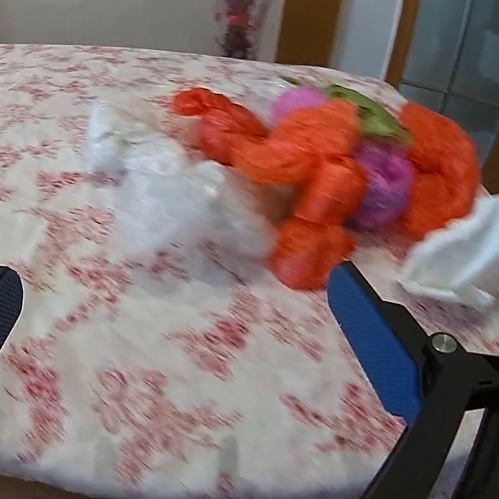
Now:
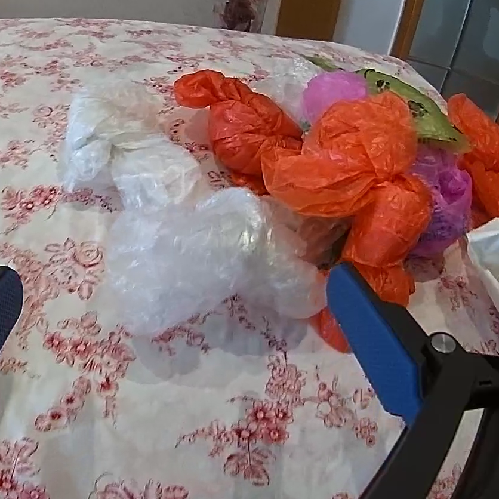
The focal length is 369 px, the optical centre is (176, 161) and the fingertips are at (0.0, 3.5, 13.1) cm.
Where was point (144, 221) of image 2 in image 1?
[143, 188]
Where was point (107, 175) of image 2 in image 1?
[118, 160]
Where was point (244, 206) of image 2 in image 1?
[212, 170]
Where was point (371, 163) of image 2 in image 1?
[315, 148]
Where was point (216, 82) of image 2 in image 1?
[203, 95]
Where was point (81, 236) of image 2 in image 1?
[97, 204]
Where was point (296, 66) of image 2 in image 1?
[275, 85]
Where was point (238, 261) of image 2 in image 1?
[208, 209]
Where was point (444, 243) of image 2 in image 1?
[384, 214]
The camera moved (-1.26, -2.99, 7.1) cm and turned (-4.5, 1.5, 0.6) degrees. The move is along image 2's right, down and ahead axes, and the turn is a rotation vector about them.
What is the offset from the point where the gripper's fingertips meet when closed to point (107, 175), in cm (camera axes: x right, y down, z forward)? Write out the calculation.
Same point in image 1: (118, 160)
Lens distortion: small
Corrected for the turn = (118, 160) rotated by (4.5, -1.5, -0.6) degrees = (108, 132)
Parallax in y = 132 - 175 = -43 px
Pixels from centre = 132 - 161 = -29 px
Depth = (focal length · move down - pixels from centre · move ahead) / parallax = (369 · (-2.99) - (-29) · 7.1) / (-43) = (-1103.31 - (-205.9)) / (-43) = -897.41 / (-43) = 20.9 cm
Right of the camera = (x - centre x) · depth / focal length = (107 - 176) · 20.9 / 369 = -3.9 cm
Down from the camera = (y - centre y) · depth / focal length = (175 - 161) · 20.9 / 369 = 0.8 cm
From the fingertips = (right, down, depth) - fingertips = (-3.9, 0.8, 20.9) - (0.0, 3.5, 13.1) = (-3.9, -2.7, 7.8) cm
Would the fingertips close on that exact spot? no
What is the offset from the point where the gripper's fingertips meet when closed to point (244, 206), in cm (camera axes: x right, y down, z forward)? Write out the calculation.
Same point in image 1: (212, 170)
Lens distortion: small
Corrected for the turn = (212, 170) rotated by (4.5, -1.5, -0.6) degrees = (202, 141)
Parallax in y = 141 - 206 = -65 px
Pixels from centre = 141 - 161 = -20 px
Depth = (focal length · move down - pixels from centre · move ahead) / parallax = (369 · (-2.99) - (-20) · 7.1) / (-65) = (-1103.31 - (-142)) / (-65) = -961.31 / (-65) = 14.8 cm
Right of the camera = (x - centre x) · depth / focal length = (244 - 176) · 14.8 / 369 = 2.7 cm
Down from the camera = (y - centre y) · depth / focal length = (206 - 161) · 14.8 / 369 = 1.8 cm
From the fingertips = (right, down, depth) - fingertips = (2.7, 1.8, 14.8) - (0.0, 3.5, 13.1) = (2.7, -1.7, 1.7) cm
Would the fingertips close on that exact spot? no
